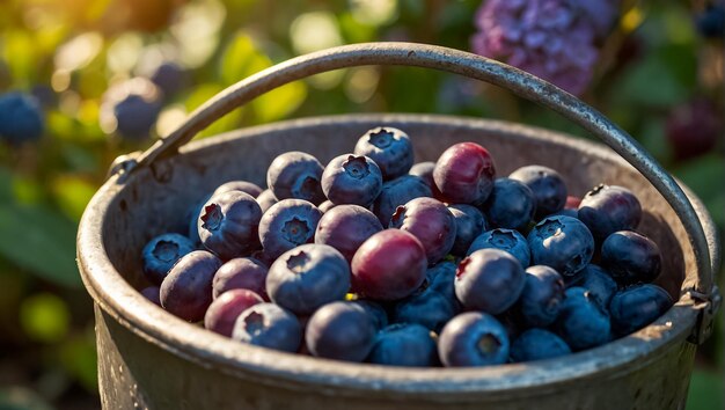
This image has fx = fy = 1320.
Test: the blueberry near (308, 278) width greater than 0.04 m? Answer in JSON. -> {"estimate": false}
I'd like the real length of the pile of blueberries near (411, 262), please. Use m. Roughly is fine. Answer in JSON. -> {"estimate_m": 0.12}
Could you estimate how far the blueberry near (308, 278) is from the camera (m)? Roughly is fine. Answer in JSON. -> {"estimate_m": 0.27}
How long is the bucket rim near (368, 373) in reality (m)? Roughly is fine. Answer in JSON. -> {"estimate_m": 0.12}
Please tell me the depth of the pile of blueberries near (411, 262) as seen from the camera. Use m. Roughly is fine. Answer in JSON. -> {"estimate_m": 0.28}
